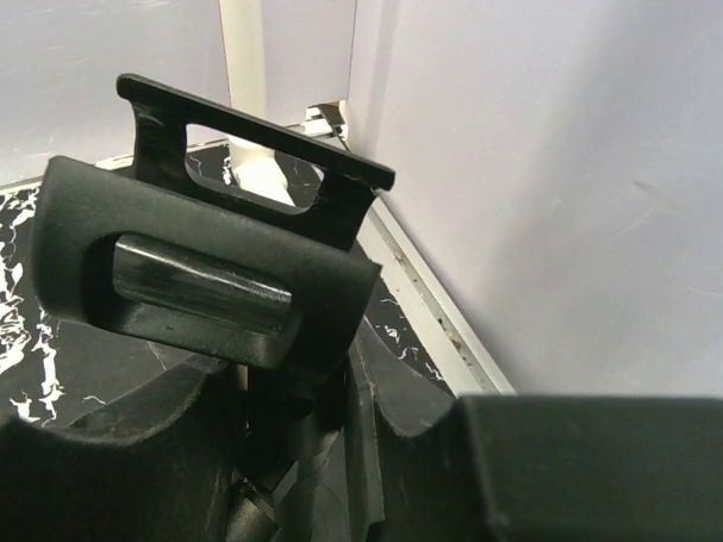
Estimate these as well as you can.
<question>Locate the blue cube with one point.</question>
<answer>I can't spot any blue cube.</answer>
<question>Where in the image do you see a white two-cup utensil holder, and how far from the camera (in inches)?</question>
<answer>There isn't a white two-cup utensil holder in this view.</answer>
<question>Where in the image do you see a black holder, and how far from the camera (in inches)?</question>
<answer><210, 268>, 2.9 inches</answer>
